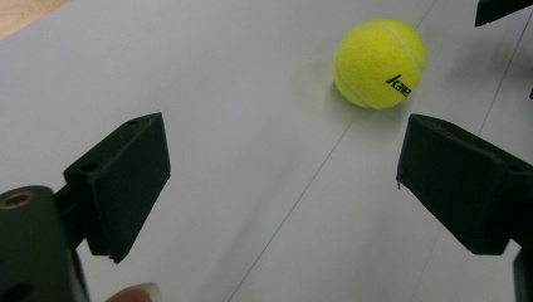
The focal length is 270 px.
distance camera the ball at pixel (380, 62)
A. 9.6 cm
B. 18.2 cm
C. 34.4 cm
B. 18.2 cm
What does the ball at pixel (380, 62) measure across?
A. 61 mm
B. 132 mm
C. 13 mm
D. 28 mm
A. 61 mm
